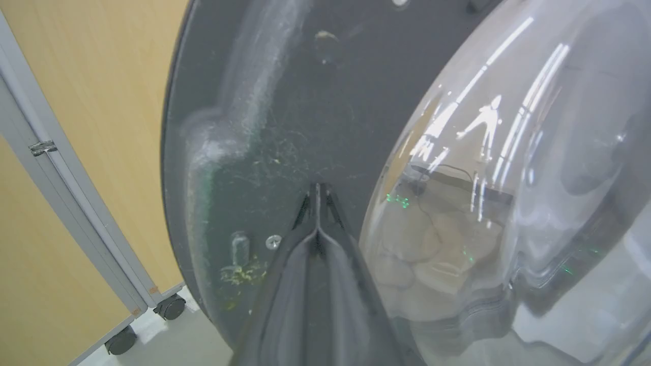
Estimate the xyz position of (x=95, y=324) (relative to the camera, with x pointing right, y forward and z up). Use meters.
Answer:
(-0.557, 0.581, -0.367)

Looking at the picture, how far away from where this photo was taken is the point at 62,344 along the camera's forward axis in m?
0.535

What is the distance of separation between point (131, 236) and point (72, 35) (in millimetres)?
413

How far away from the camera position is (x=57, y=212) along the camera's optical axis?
0.460 m

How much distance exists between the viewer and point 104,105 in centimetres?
43.3

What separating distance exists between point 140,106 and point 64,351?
2.020ft

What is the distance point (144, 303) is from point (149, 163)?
0.411 m

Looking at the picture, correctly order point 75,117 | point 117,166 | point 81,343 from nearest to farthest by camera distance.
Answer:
point 75,117, point 117,166, point 81,343

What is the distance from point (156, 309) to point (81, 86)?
0.597m

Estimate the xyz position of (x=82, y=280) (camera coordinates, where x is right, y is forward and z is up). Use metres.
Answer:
(-0.536, 0.531, -0.235)

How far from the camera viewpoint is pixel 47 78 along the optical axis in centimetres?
37.3

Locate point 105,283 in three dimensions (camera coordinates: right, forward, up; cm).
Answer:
(-51.4, 56.7, -25.6)

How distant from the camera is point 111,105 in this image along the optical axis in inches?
17.28

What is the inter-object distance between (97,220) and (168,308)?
32.5 cm

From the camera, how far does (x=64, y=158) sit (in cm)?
43.4

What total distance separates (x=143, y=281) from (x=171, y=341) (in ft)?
0.575

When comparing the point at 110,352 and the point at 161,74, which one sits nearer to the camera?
the point at 161,74

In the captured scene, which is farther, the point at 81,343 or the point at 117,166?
the point at 81,343

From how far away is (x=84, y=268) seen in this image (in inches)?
20.71

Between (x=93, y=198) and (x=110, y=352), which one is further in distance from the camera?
(x=110, y=352)

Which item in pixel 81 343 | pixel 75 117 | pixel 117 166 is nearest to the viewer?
pixel 75 117

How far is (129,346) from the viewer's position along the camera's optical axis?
24.89 inches

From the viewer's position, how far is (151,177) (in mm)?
534
